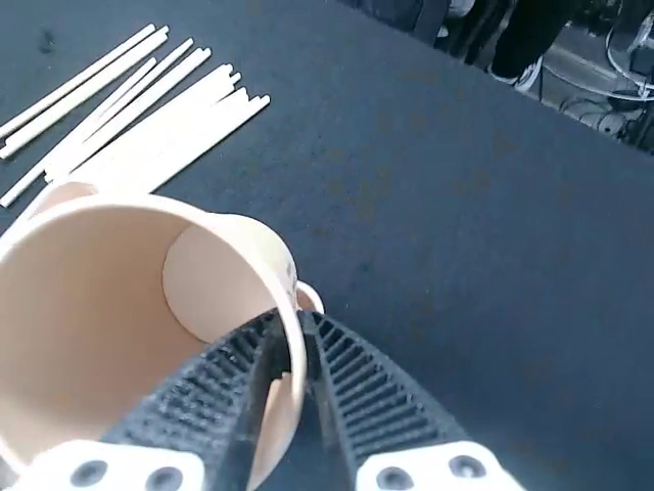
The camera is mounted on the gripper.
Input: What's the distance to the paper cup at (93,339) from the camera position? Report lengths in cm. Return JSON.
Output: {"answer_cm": 16.0}
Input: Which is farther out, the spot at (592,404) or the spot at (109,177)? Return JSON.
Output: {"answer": "spot at (109,177)"}
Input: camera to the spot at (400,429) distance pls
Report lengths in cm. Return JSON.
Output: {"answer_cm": 8.9}
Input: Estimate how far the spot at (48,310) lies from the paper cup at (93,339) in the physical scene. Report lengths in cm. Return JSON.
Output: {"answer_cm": 2.1}
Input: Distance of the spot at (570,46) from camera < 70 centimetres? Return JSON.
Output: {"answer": false}
